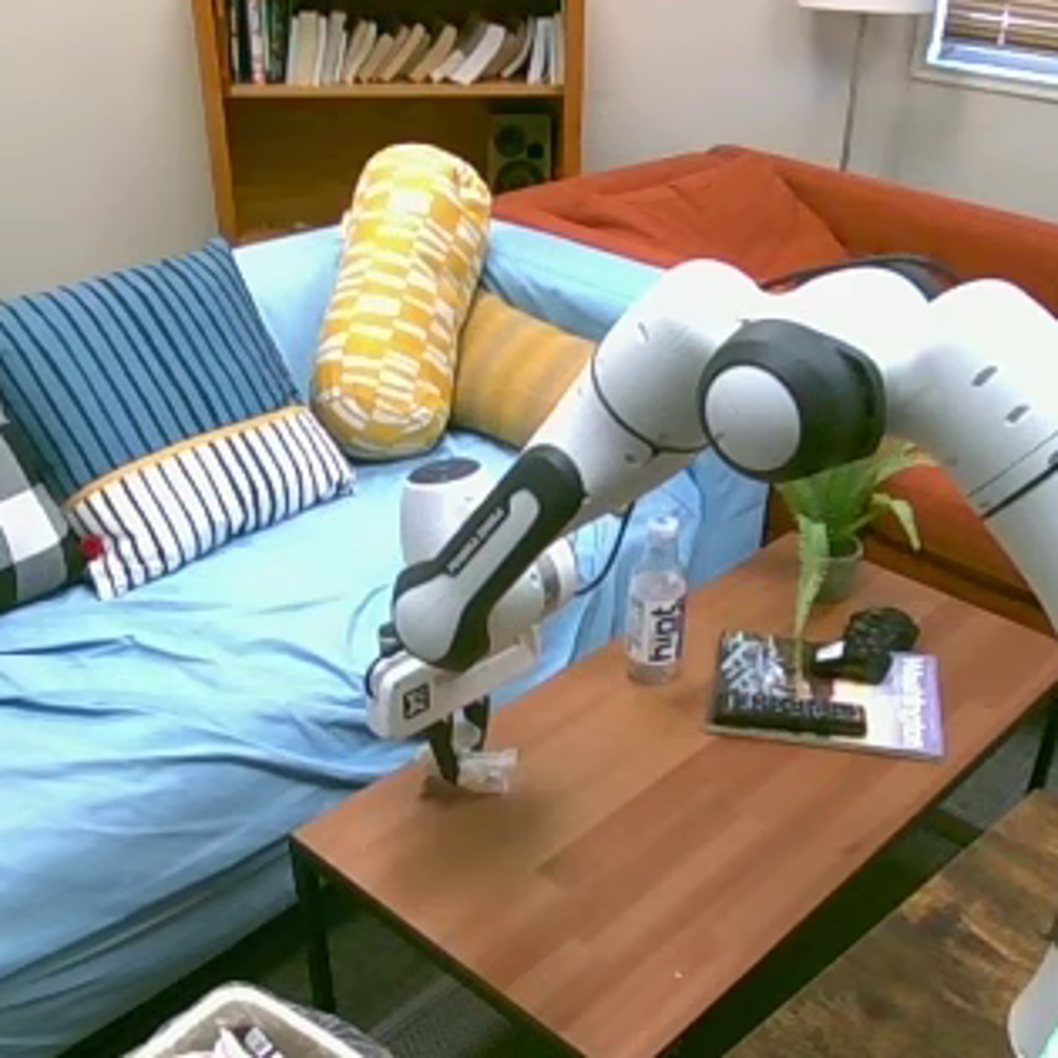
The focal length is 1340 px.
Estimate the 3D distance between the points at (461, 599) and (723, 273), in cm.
33.2
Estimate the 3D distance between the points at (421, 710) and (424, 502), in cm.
21.5
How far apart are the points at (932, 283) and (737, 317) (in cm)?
13.2
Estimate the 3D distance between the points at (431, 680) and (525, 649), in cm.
12.0
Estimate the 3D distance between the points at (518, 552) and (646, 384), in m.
0.17
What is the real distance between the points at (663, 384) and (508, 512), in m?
0.16
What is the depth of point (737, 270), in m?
0.92
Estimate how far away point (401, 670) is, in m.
1.25
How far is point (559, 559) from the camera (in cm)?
116.7
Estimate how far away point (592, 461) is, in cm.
99.1
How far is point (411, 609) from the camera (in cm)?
111.4
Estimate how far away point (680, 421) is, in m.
0.95
